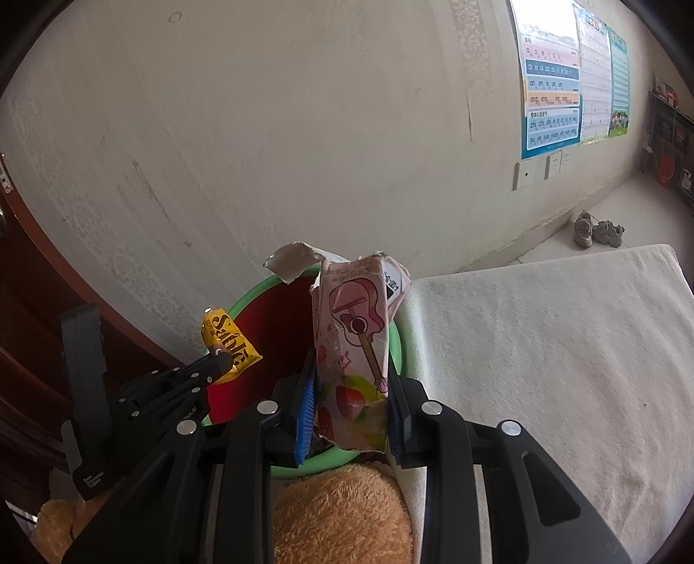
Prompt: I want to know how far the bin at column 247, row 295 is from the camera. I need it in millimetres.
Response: 340

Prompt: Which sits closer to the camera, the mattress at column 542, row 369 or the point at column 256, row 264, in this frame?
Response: mattress at column 542, row 369

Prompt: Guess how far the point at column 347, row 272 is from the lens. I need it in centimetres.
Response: 10.3

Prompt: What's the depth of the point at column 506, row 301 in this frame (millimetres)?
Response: 264

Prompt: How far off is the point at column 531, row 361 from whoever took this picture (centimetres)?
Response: 21.5

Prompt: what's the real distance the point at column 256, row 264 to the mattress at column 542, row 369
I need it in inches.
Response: 19.1

